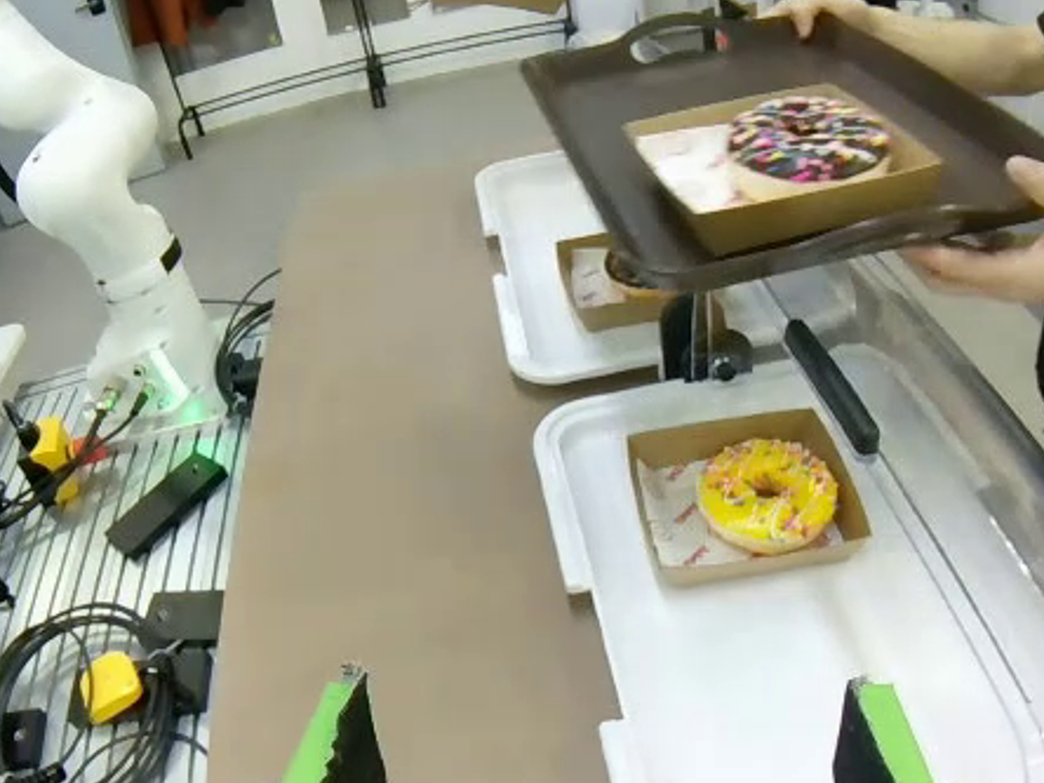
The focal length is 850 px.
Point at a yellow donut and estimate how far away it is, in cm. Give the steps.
Position in the image: (765, 492)
Edges: (699, 497), (835, 497)
Apparent size = 835 - 699 = 136 px
True size ≈ 9.3 cm
Distance from the camera = focal length × true size / apparent size = 850 × 9.3 / 136 = 58.1 cm
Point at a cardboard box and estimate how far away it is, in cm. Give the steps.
Position in the image: (661, 450)
Edges: (641, 513), (852, 478)
Apparent size = √((852 - 641)² + (513 - 478)²) = 214 px
True size ≈ 14.9 cm
Distance from the camera = focal length × true size / apparent size = 850 × 14.9 / 214 = 59.2 cm
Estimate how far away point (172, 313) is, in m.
0.960
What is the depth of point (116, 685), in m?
0.683
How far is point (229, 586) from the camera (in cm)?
60.8
